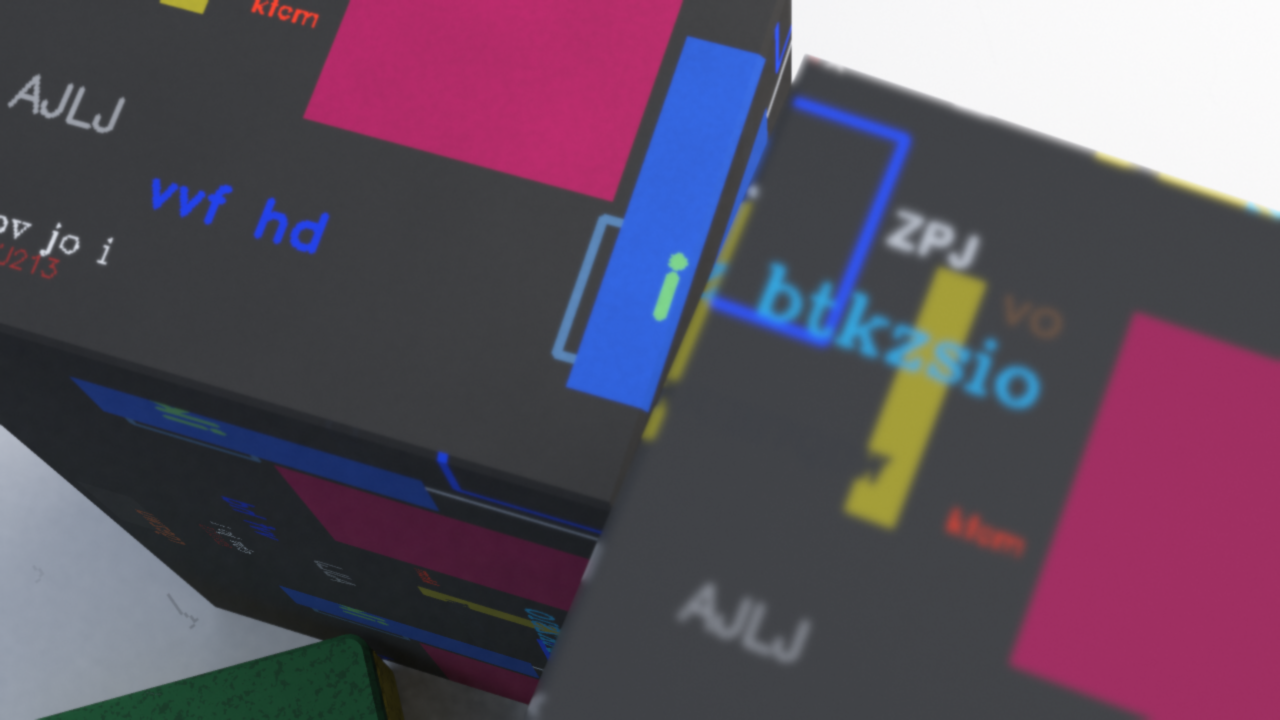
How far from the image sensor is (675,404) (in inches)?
5.58

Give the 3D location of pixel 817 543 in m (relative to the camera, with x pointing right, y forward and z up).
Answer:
(0.012, 0.138, -0.012)

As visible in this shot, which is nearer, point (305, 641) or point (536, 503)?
point (536, 503)

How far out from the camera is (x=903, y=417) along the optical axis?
0.140m

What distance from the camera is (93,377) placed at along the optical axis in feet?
0.800

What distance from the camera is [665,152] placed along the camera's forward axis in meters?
0.238

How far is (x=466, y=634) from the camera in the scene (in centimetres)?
33.5

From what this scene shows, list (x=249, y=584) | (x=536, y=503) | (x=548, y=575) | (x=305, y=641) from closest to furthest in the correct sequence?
(x=536, y=503) → (x=548, y=575) → (x=249, y=584) → (x=305, y=641)

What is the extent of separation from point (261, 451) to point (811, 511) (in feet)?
0.418

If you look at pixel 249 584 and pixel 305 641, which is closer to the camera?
pixel 249 584

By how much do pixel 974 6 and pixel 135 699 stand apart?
0.697ft

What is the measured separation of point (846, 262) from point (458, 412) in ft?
0.303

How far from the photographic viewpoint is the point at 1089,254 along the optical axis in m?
0.143

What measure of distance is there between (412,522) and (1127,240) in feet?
0.454

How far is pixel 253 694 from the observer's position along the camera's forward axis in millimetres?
366

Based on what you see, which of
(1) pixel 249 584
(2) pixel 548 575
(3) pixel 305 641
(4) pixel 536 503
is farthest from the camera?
(3) pixel 305 641

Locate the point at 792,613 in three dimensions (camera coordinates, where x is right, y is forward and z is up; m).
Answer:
(0.010, 0.137, -0.016)

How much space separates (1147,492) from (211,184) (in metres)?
0.134

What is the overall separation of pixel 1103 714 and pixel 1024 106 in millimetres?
303

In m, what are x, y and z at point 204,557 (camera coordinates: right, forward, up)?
(-0.071, 0.346, -0.032)

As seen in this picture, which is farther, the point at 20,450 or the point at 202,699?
the point at 20,450

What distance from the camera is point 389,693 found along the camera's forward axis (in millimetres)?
378

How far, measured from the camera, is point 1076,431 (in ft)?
0.457
